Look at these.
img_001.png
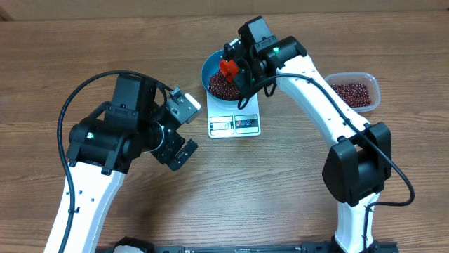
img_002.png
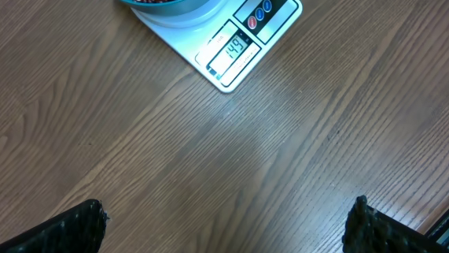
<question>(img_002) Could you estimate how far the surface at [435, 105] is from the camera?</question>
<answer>The camera is 0.320 m from the surface at [435, 105].</answer>
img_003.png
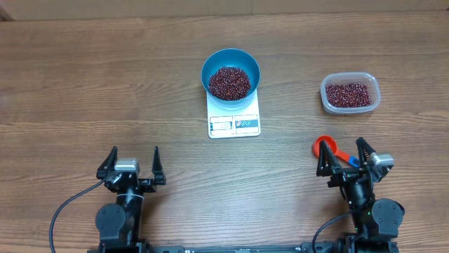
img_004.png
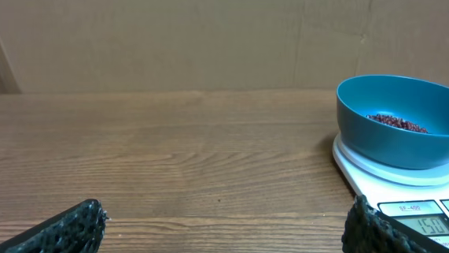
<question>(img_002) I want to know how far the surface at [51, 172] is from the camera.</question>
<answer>0.348 m, roughly.</answer>
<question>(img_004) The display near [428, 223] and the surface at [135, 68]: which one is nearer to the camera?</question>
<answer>The display near [428, 223] is closest.</answer>
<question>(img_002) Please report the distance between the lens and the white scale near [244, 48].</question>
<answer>The white scale near [244, 48] sits about 0.321 m away.</answer>
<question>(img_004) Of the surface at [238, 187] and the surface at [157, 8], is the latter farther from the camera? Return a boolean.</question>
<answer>True</answer>
